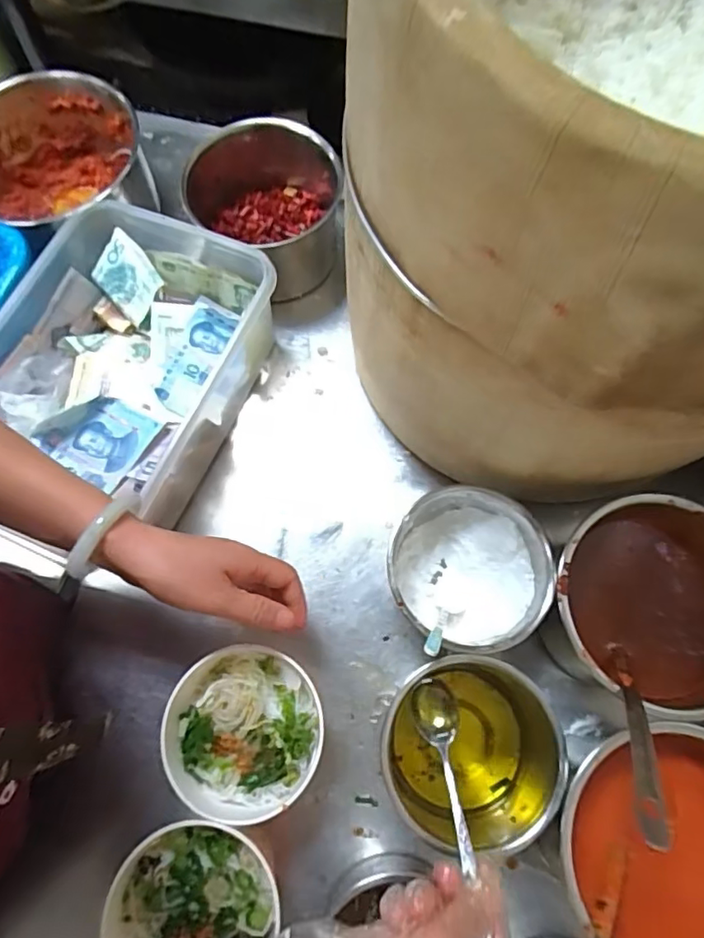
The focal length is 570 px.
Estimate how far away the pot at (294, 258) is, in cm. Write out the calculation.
Edge pixels: (274, 117), (274, 304)
True size ~ 20.0 cm
Size in pixels = 304 - 117 = 187 px
Distance = focal length * true size / size in pixels = 570 * 20.0 / 187 = 61.0 cm
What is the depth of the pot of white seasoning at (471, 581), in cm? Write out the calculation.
Edge pixels: (387, 570), (555, 570)
True size ~ 14.6 cm
Size in pixels = 555 - 387 = 168 px
Distance = focal length * true size / size in pixels = 570 * 14.6 / 168 = 49.5 cm
